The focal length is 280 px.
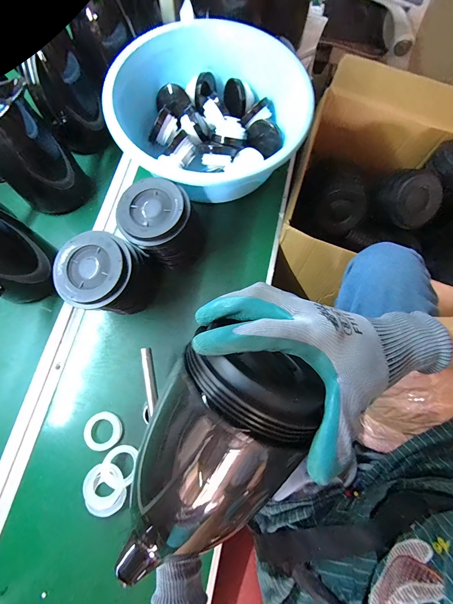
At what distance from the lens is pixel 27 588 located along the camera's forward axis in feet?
1.38

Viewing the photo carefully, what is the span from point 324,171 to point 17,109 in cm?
61.0

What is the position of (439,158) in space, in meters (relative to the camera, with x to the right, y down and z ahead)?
(0.489, -0.329, 0.639)

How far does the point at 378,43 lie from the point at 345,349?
59.10 inches

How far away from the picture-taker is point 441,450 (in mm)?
395

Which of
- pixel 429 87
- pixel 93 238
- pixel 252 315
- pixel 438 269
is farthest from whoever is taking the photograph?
pixel 429 87

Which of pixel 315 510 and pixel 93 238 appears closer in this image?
pixel 315 510

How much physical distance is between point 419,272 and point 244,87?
518mm

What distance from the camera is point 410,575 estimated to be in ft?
0.81

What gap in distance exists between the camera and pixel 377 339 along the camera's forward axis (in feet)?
0.70

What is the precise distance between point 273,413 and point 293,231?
16.86 inches

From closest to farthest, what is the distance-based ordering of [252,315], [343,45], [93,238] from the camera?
1. [252,315]
2. [93,238]
3. [343,45]

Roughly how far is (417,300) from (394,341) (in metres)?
0.25

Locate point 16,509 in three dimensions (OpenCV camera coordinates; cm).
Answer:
(-33.5, 33.1, 44.4)

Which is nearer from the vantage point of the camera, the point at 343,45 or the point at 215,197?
the point at 215,197

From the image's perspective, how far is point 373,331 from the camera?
0.709ft

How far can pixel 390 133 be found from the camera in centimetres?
72.8

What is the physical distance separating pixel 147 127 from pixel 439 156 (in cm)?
66.3

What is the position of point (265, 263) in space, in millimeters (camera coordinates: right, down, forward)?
(85, -84, 607)

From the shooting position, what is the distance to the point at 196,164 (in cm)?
59.0

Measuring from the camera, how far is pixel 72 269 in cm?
42.6

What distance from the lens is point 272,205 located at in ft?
2.04
